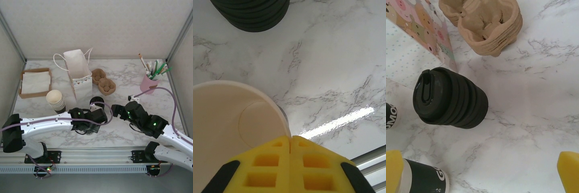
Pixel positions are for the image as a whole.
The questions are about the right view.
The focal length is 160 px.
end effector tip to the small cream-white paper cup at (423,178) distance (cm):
18.4
